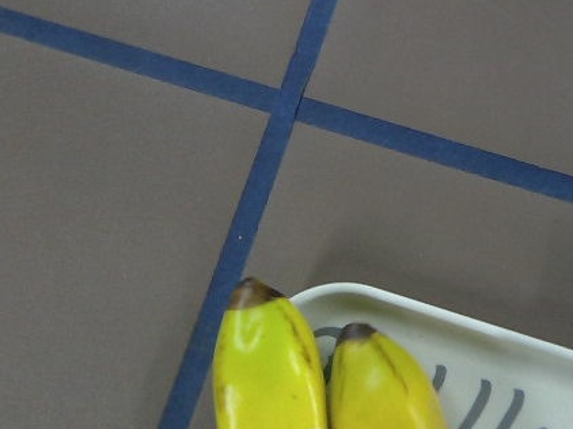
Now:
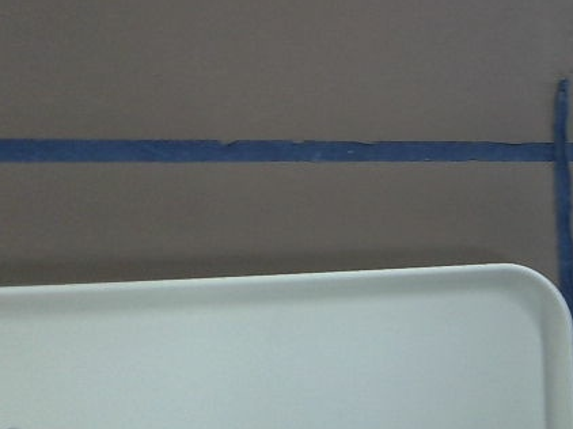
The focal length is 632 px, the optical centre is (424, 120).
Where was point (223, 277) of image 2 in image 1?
out of view
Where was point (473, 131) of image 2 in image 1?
out of view
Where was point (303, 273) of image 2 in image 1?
out of view
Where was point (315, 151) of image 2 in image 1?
out of view
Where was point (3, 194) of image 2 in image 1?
out of view
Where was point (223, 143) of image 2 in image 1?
out of view
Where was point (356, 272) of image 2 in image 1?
out of view
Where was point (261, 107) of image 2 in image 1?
out of view
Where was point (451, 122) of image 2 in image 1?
out of view
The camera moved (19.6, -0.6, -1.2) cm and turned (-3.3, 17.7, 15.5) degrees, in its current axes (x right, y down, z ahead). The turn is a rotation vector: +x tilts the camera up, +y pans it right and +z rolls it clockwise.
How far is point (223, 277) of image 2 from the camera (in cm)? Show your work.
In image 1: out of view, so can't triangulate
Estimated depth ≈ 27.6 cm
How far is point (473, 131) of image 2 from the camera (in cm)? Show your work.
In image 1: out of view, so can't triangulate
Estimated depth ≈ 31.6 cm
